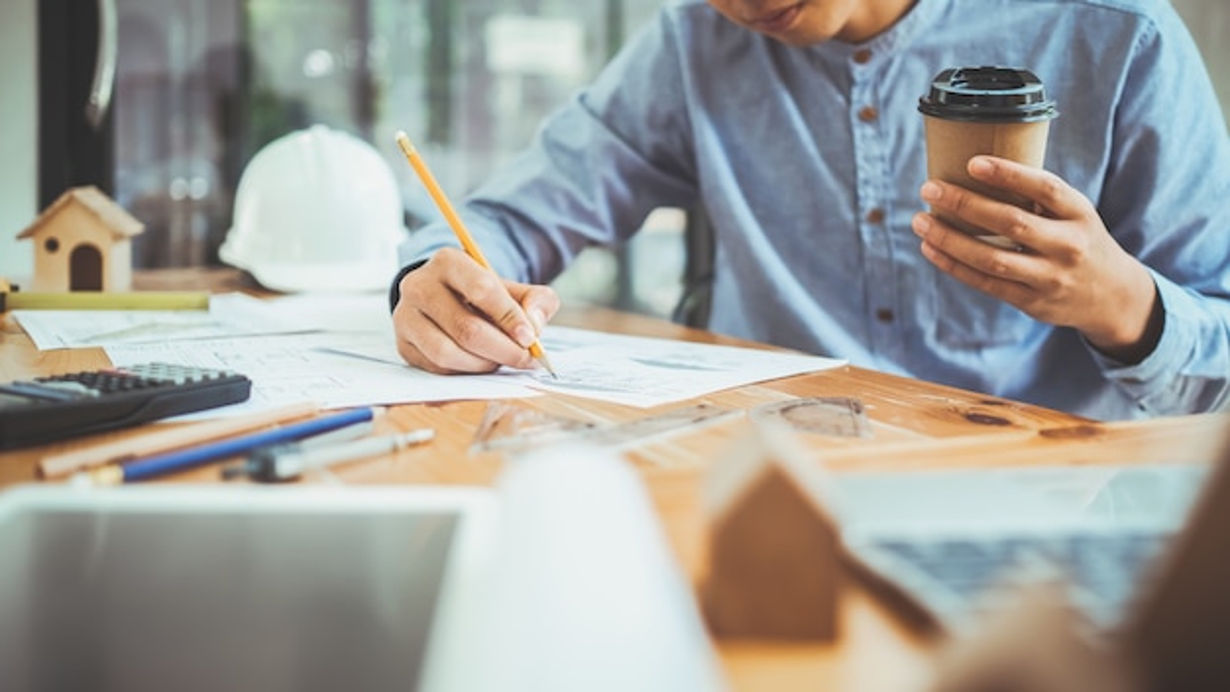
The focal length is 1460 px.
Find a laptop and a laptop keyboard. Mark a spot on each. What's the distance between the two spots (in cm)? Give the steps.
Laptop: at (1030, 535), depth: about 60.0 cm
Laptop keyboard: at (1020, 565), depth: about 57.1 cm
Gap in the image plane: about 1.4 cm
Depth gap = 60.0 - 57.1 = 2.9 cm
Straight-line distance = sqrt(gap in the image plane^2 + depth gap^2) = sqrt(1.4^2 + 2.9^2) = 3.2 cm
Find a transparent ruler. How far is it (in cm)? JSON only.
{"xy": [559, 429], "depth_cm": 87.1}
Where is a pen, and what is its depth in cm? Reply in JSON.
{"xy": [223, 449], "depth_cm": 77.7}
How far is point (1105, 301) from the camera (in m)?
1.075
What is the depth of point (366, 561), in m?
0.655
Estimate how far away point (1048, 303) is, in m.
1.063
